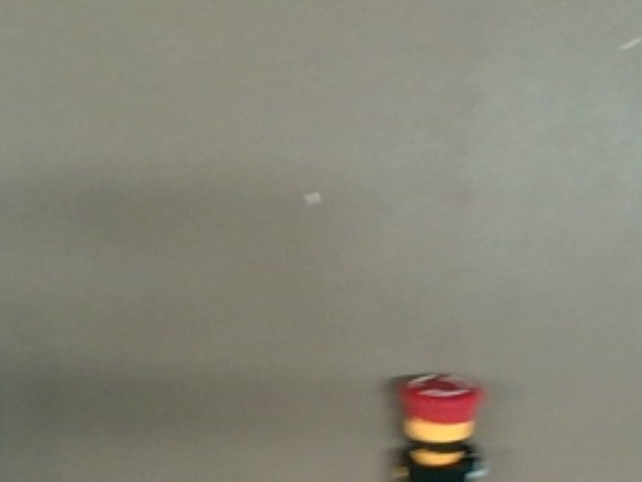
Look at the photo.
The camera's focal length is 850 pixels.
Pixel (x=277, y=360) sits 0.421 m from the camera.
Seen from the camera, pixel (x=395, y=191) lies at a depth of 0.412 m.
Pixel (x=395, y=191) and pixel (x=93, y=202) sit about 0.142 m from each other.
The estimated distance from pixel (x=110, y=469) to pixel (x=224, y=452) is 0.057 m.
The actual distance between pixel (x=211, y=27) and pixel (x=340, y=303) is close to 0.139 m.
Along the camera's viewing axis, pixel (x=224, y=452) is 0.425 m out.
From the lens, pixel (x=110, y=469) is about 0.428 m away.
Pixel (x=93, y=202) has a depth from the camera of 0.418 m.
